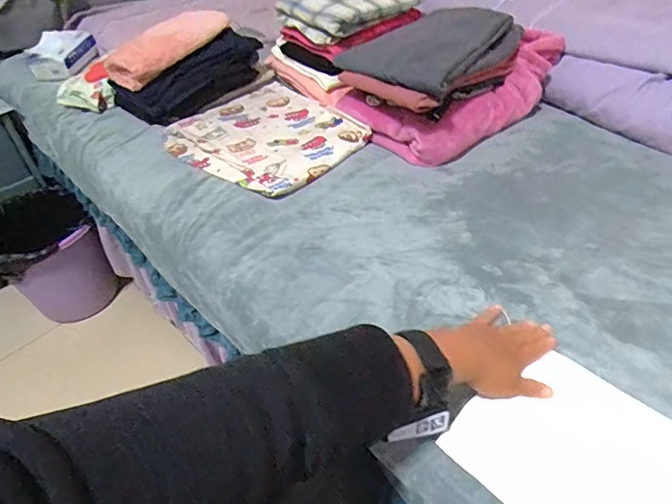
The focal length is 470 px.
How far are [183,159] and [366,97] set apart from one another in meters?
0.345

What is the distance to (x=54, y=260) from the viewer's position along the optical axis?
3.726ft

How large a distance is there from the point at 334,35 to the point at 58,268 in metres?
0.879

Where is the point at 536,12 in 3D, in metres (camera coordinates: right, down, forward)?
(0.387, -0.463, 0.901)

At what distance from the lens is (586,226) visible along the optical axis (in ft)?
2.162

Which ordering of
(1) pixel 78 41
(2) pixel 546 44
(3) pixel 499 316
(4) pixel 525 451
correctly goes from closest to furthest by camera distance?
(4) pixel 525 451, (3) pixel 499 316, (2) pixel 546 44, (1) pixel 78 41

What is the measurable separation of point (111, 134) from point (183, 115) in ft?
0.511

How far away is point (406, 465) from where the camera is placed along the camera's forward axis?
1.543 ft

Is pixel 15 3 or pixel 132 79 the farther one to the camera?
pixel 15 3

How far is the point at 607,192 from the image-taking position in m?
0.716

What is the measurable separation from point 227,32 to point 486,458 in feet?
2.983

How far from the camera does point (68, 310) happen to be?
1.260 meters

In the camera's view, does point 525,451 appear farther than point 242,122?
No

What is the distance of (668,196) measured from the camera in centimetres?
70.6

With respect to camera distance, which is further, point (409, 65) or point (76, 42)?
point (76, 42)

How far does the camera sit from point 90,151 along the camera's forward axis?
922 millimetres

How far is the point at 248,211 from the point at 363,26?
16.96 inches

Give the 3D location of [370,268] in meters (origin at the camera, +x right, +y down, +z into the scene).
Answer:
(0.046, 0.022, 0.620)

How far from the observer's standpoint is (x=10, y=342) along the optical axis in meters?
1.232

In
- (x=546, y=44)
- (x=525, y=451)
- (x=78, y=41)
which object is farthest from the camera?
(x=78, y=41)

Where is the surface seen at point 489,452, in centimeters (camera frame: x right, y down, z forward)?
(14.8, 19.3, 44.8)

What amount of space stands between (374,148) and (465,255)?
29.4 centimetres

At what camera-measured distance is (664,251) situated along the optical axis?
0.618 meters
